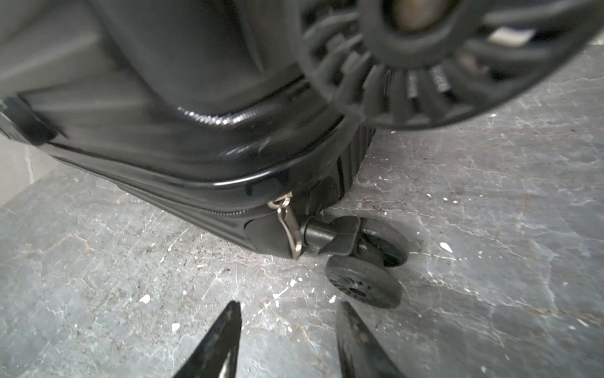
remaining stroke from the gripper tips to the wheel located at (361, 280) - 2.9 centimetres
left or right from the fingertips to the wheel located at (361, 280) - Right
